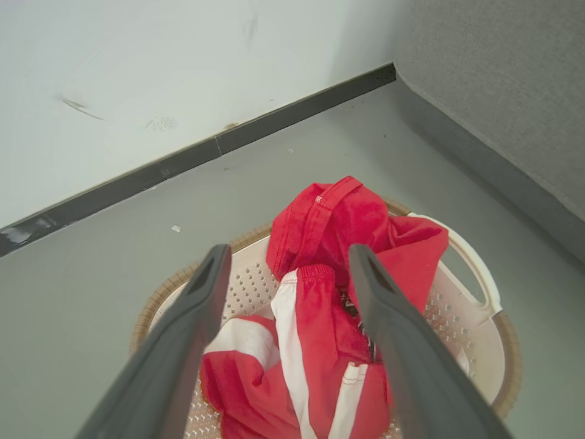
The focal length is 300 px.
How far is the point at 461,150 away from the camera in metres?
0.466

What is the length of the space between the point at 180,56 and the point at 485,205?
51.6 centimetres

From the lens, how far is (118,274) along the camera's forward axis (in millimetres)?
445

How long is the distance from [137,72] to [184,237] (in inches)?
9.61

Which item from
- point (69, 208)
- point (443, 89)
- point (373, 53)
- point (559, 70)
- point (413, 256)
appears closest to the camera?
point (413, 256)

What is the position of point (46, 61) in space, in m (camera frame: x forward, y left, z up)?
(0.330, 0.286, 0.183)

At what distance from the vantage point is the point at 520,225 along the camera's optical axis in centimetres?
45.6

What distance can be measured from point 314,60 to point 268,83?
9.2 centimetres

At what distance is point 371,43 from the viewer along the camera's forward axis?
0.546 metres

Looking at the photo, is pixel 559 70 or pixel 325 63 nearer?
pixel 559 70

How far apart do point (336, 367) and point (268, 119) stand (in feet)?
1.437

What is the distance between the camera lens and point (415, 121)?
0.591m

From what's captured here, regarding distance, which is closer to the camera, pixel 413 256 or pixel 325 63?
pixel 413 256

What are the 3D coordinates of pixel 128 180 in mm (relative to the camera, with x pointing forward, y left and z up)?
(503, 278, 65)

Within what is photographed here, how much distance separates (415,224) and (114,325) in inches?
15.89

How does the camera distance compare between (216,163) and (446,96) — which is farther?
(216,163)

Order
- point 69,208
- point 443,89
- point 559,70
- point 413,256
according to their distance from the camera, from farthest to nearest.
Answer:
point 69,208, point 443,89, point 559,70, point 413,256

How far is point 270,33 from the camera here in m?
0.438

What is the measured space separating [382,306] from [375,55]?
2.035 ft

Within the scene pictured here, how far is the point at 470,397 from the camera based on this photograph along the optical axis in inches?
2.21

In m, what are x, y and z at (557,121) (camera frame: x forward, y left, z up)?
(0.300, -0.282, 0.105)

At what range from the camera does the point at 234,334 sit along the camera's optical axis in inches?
13.64

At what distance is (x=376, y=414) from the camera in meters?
0.285
